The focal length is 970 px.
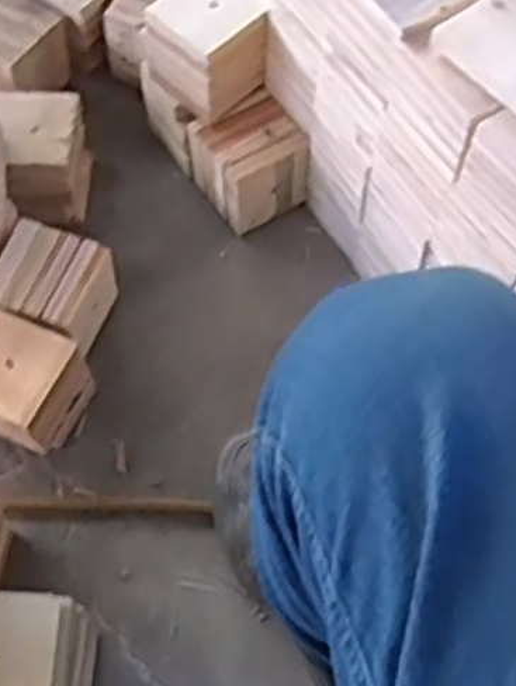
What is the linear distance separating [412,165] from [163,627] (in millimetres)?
451

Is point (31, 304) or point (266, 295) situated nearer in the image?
point (31, 304)

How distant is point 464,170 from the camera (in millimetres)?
764

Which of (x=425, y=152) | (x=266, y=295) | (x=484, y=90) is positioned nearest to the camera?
(x=484, y=90)

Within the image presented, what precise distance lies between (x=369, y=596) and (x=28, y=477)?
1.924 feet

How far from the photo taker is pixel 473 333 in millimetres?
392

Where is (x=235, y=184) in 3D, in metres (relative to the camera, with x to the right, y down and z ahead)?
(-0.022, -0.155, 0.978)

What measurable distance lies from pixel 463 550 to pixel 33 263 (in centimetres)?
65.7

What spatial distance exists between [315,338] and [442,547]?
108 mm

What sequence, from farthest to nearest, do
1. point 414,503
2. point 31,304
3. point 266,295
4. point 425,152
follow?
point 266,295 → point 31,304 → point 425,152 → point 414,503

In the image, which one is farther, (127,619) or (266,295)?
(266,295)

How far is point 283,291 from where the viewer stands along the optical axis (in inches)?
39.57

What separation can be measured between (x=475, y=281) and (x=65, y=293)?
1.829 ft

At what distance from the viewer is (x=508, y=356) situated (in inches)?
15.52

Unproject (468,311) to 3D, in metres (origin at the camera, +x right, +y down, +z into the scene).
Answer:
(0.087, -0.013, 0.401)

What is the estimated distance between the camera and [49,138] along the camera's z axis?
99.0cm

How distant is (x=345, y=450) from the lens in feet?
1.25

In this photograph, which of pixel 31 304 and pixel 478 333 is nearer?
pixel 478 333

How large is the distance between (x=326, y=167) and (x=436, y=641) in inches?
26.74

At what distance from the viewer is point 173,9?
0.94m

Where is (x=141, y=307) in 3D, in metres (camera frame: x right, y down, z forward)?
(-0.119, -0.036, 0.999)

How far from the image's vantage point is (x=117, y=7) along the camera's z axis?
1.07 meters

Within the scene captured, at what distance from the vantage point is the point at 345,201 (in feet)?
3.17
